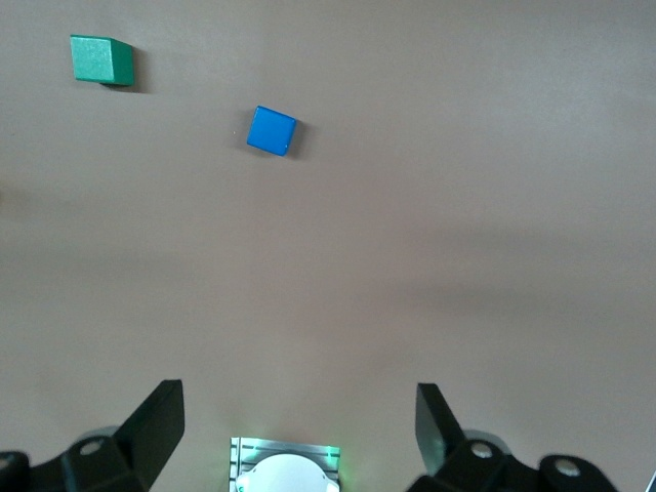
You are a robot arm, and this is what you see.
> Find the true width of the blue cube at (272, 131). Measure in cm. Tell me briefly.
About 5.2 cm across.
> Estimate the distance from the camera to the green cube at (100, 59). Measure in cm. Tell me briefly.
46.9 cm.
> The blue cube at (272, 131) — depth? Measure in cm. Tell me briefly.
It's 49.4 cm away.
